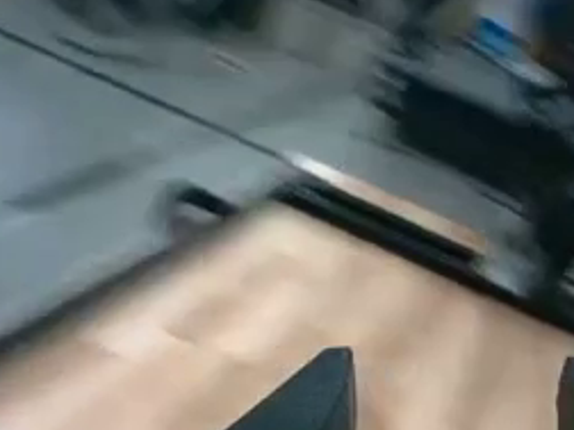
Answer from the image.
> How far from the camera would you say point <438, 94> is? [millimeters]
I'd estimate 1044 mm.
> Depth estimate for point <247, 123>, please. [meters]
Roughly 3.179 m from the viewpoint.
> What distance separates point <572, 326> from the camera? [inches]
The camera is 29.2 in from point <572, 326>.
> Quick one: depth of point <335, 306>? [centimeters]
Point <335, 306> sits about 71.0 cm away.
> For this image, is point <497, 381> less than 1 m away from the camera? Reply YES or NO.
YES.
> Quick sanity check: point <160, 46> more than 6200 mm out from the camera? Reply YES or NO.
NO.
